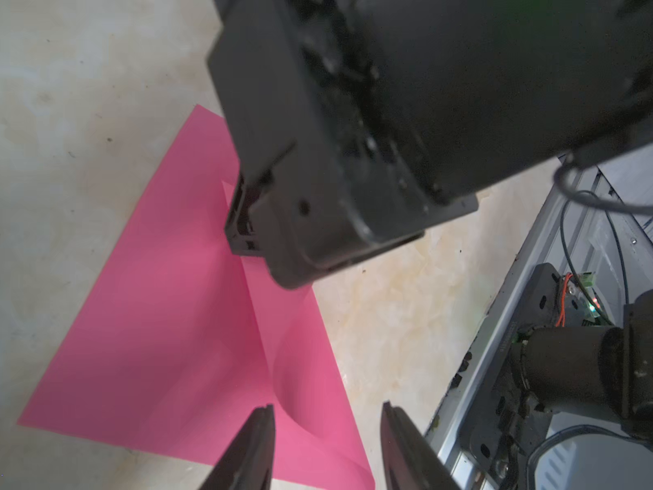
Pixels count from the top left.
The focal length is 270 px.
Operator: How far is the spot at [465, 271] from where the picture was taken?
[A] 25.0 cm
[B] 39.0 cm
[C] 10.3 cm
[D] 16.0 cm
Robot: A
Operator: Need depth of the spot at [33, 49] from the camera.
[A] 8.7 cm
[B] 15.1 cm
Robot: B
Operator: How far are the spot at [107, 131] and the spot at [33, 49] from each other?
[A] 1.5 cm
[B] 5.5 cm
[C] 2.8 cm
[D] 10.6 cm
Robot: B
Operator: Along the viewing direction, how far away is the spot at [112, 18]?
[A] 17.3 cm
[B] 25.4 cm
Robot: A
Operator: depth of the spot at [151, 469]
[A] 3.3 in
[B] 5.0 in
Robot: B
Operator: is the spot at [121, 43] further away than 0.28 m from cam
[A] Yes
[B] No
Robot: B
